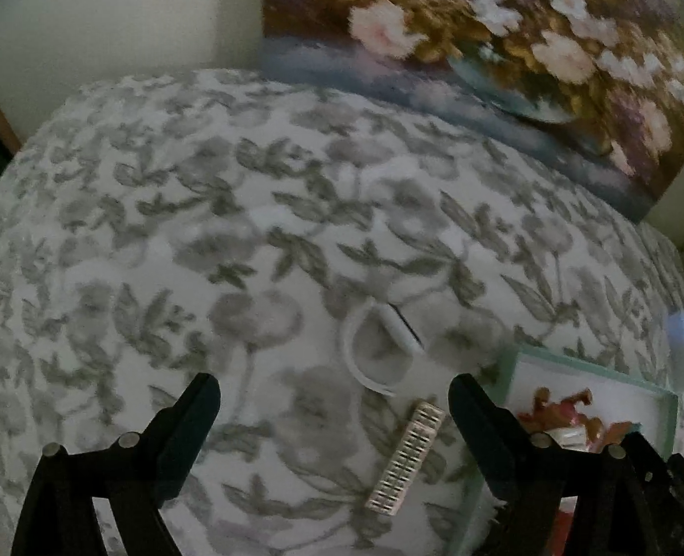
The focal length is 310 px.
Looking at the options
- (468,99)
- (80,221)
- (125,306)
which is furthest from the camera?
(468,99)

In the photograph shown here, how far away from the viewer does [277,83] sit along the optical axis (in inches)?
13.27

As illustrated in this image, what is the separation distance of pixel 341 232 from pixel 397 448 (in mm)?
166

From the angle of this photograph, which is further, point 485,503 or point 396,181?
point 396,181

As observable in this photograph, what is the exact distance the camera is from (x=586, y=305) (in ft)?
0.764

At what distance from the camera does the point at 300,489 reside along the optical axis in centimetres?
16.3

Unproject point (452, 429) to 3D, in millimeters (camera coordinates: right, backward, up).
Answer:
(79, -186, -104)

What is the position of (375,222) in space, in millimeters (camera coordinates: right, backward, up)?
(27, -246, 45)

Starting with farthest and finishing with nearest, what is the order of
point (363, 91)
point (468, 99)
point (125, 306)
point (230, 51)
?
1. point (230, 51)
2. point (363, 91)
3. point (468, 99)
4. point (125, 306)

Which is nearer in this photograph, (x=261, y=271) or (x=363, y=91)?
(x=261, y=271)

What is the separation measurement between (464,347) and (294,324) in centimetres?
12.5

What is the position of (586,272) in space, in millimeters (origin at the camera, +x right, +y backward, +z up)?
(259, -249, 9)

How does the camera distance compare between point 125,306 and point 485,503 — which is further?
point 125,306

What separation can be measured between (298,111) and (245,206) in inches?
5.70

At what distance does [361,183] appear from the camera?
0.871ft

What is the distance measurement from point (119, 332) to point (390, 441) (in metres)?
0.220

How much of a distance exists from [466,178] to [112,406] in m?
0.377

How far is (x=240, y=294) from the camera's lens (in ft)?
0.709

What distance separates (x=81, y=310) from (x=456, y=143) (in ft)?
1.359

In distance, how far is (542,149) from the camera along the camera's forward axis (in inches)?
11.81

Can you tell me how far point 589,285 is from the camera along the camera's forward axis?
0.243 metres

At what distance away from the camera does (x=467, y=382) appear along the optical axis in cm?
10.1

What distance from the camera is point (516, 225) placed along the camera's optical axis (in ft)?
0.861
